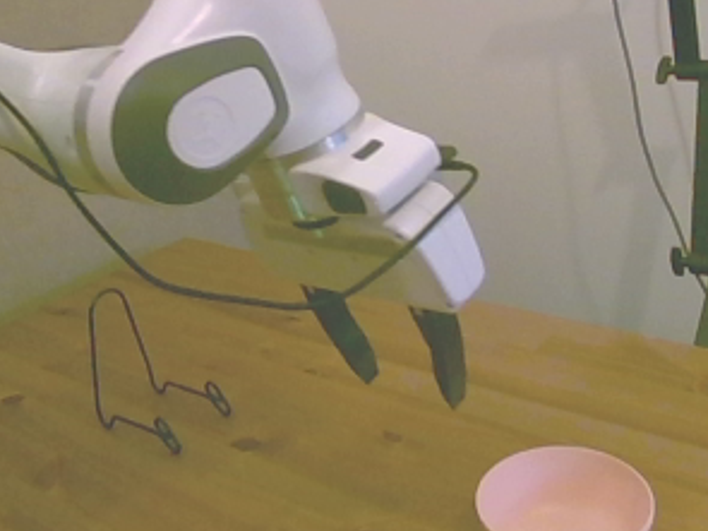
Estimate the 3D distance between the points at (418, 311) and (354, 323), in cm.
10.2
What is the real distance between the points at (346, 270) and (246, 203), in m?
0.10
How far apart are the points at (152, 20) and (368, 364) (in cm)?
32.6
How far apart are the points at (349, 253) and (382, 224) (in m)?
0.07
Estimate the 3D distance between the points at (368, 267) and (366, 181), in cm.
8.4
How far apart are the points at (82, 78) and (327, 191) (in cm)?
16.0
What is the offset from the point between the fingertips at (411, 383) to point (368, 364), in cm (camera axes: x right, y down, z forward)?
-3.1, -0.8, 2.6
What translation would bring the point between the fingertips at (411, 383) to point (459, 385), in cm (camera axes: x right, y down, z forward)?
3.0, -0.9, -3.9
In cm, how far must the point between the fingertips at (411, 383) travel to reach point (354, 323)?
6.1
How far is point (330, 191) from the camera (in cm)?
57.2
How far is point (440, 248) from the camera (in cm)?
56.5
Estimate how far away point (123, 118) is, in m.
0.50
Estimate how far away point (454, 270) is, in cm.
57.1
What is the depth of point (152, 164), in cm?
50.5
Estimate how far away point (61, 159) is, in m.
0.57
